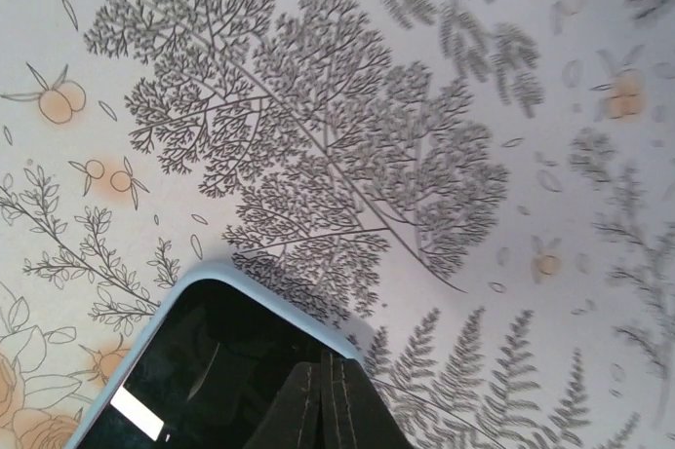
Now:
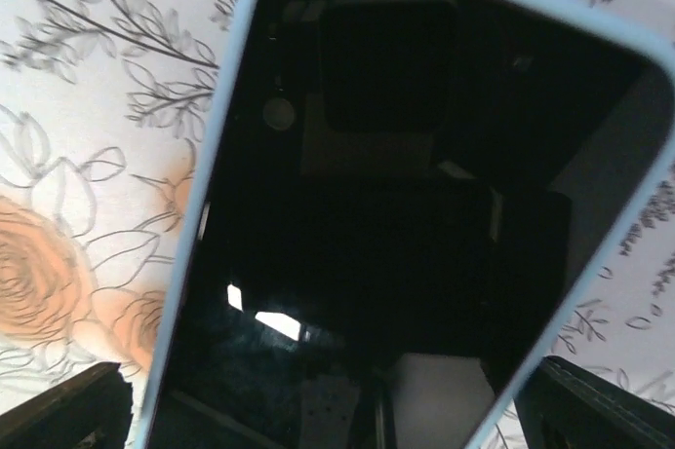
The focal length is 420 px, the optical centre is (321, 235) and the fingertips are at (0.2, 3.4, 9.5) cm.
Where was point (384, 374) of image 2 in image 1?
out of view
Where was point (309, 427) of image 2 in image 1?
out of view
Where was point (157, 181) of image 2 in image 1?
[93, 351]
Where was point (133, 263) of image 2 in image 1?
[57, 395]
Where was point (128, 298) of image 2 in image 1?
[43, 418]
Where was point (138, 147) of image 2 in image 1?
[88, 330]
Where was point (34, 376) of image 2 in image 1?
out of view
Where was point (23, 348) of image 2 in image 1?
out of view
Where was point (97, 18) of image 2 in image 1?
[89, 263]
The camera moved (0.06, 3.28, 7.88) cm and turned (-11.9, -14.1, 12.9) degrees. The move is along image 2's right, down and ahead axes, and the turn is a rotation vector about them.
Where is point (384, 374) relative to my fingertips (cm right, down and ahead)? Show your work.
Same point in image 1: out of view, so can't triangulate
Depth ≈ 9.6 cm
Right of the camera = (x - centre x) * depth / focal length = (384 - 321) * 9.6 / 420 = 1.4 cm
Down from the camera = (y - centre y) * depth / focal length = (374 - 235) * 9.6 / 420 = 3.2 cm
Offset = (right, down, depth) - fingertips = (1.4, 3.2, 9.6) - (0.2, 3.4, 9.5) = (1.2, -0.2, 0.1) cm
Is that point where the fingertips would close? yes
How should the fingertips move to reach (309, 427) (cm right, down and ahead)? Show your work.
Same point in image 1: out of view, so can't triangulate
Depth ≈ 10.3 cm
Right of the camera = (x - centre x) * depth / focal length = (309 - 321) * 10.3 / 420 = -0.3 cm
Down from the camera = (y - centre y) * depth / focal length = (427 - 235) * 10.3 / 420 = 4.7 cm
Offset = (right, down, depth) - fingertips = (-0.3, 4.7, 10.3) - (0.2, 3.4, 9.5) = (-0.5, 1.3, 0.8) cm
Is that point where the fingertips would close? maybe
